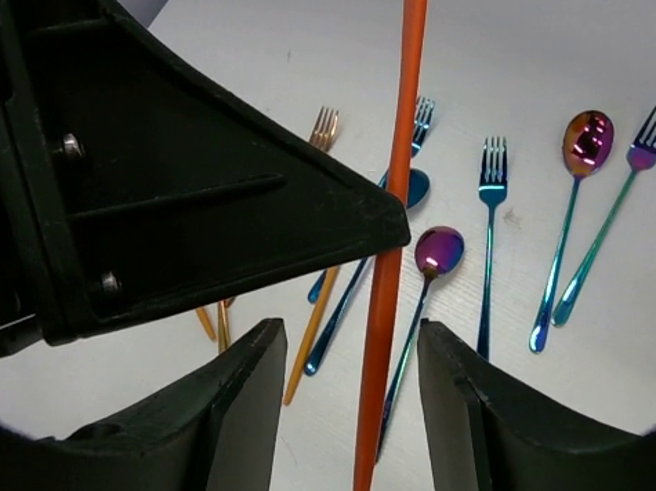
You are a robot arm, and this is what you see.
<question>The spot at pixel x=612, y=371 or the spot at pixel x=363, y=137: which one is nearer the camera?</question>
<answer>spot at pixel x=612, y=371</answer>
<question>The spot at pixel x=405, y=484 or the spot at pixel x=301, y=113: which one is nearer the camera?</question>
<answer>spot at pixel x=405, y=484</answer>
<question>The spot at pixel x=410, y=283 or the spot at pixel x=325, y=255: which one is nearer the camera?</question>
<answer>spot at pixel x=325, y=255</answer>
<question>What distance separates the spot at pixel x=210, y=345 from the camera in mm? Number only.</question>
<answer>489</answer>
